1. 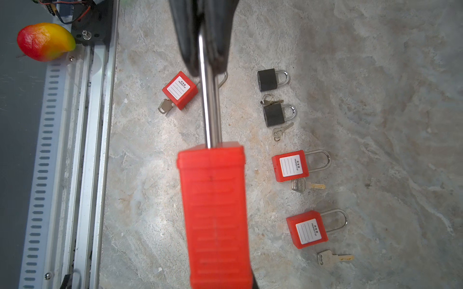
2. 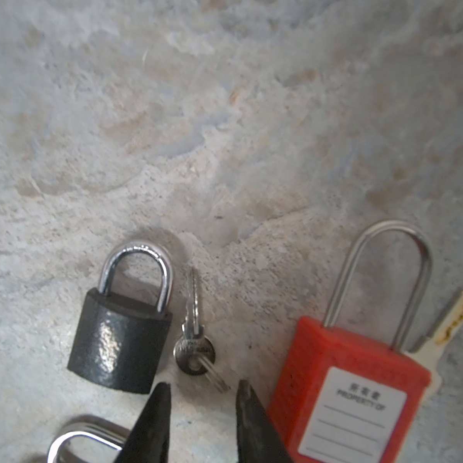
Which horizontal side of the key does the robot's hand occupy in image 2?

left

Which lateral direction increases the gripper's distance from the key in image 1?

left

